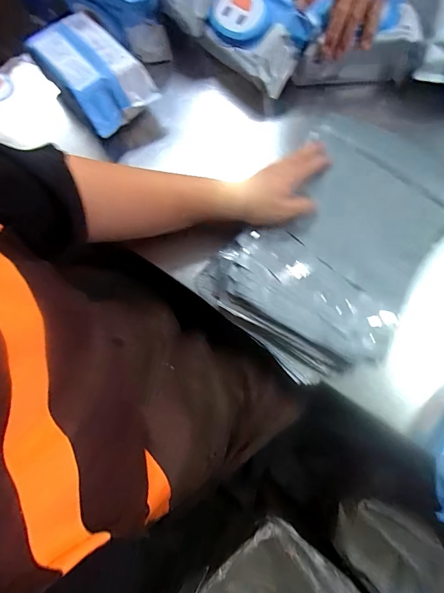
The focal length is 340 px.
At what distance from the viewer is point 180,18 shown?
49.8cm

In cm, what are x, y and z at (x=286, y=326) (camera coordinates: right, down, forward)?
(7.5, 3.5, 39.5)

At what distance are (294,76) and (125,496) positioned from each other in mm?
580

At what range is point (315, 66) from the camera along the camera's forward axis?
0.504 meters

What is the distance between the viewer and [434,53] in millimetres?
469

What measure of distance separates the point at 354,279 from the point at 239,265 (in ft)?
0.467

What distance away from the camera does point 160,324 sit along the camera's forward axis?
0.443 metres

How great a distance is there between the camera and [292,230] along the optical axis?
0.440 meters

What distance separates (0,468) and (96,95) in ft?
1.480

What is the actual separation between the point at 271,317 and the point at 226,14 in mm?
428

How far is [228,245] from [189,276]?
64mm

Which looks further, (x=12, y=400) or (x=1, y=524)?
(x=12, y=400)

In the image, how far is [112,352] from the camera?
35.1 centimetres

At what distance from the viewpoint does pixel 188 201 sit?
0.416 meters

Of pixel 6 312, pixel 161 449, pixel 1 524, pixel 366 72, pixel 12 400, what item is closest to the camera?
pixel 1 524

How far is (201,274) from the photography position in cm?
44.4

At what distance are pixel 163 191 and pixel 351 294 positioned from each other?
0.255m

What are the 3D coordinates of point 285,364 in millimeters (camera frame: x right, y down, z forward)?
(75, 81, 407)

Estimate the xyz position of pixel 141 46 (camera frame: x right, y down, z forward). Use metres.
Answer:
(-0.122, -0.378, 0.522)

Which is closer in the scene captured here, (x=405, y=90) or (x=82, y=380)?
(x=82, y=380)

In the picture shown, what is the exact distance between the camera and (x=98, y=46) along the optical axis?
1.540ft

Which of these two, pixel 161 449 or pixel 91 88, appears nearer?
pixel 161 449

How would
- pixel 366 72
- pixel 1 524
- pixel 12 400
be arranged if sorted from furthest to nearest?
pixel 366 72 > pixel 12 400 > pixel 1 524
